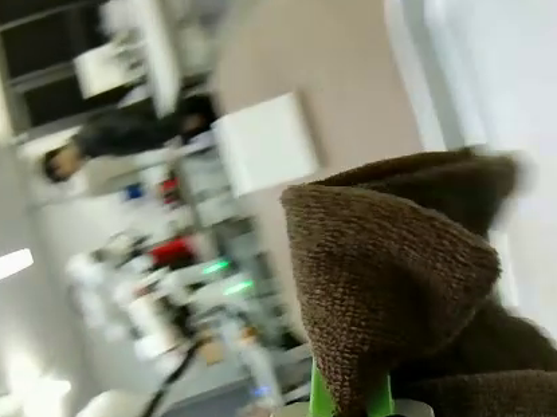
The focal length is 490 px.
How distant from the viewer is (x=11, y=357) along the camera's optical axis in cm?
333.1

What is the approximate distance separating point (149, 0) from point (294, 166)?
55.30 inches

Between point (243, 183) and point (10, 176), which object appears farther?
point (10, 176)

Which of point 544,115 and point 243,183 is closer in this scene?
point 544,115

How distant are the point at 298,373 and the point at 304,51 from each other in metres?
2.200

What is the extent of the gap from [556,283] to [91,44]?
22.192ft

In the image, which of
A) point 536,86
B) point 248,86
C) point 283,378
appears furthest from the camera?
point 283,378

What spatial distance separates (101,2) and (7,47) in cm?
142.6

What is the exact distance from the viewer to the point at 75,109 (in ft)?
19.764

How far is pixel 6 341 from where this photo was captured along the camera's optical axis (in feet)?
11.062

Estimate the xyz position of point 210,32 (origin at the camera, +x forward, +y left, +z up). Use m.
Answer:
(4.105, 0.587, 1.553)

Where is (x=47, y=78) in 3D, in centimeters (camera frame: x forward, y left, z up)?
(587.5, 303.9, 177.0)

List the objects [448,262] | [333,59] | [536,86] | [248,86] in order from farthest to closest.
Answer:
1. [248,86]
2. [333,59]
3. [536,86]
4. [448,262]

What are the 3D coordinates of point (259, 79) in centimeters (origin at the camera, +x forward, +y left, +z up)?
(72.9, 2.7, 19.7)

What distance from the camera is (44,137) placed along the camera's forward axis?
19.028 ft

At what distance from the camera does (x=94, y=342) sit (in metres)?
5.470

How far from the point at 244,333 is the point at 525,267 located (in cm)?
240.3

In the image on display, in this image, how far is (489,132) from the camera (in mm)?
304

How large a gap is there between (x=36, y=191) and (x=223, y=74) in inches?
211.30

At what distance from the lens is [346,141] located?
0.518 m

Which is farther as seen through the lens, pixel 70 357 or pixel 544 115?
pixel 70 357

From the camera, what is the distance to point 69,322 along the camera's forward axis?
5.353 metres

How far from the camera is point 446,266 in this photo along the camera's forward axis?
113 millimetres
